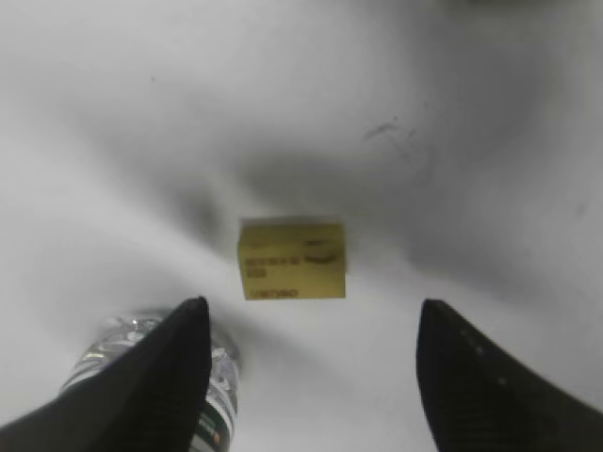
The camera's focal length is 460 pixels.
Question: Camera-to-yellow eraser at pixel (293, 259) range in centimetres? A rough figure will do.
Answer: 14

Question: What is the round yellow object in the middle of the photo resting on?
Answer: It's rectangular, not round; it rests on a pale surface.

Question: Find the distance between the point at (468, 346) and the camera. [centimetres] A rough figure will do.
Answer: 9

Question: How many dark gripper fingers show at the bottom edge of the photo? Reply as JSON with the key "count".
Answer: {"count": 2}

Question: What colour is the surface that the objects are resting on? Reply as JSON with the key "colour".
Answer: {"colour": "white"}

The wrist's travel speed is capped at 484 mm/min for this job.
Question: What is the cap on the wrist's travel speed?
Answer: 484 mm/min

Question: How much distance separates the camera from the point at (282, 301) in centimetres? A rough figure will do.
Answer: 16

